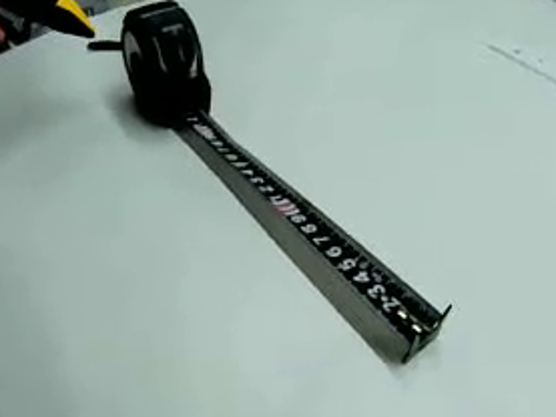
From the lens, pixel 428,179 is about 25.7 cm away.
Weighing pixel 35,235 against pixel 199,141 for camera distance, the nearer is pixel 35,235.
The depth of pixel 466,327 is 18.1 cm.
